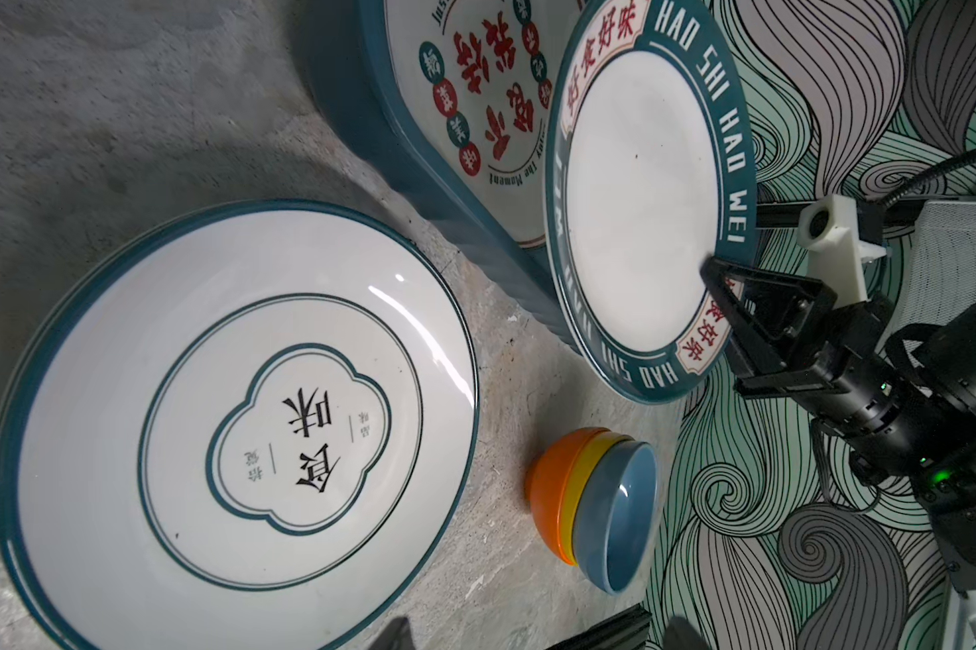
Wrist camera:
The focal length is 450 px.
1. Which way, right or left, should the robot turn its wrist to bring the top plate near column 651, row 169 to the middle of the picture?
right
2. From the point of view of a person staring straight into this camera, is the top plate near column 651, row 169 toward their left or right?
left
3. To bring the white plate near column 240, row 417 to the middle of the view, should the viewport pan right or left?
left
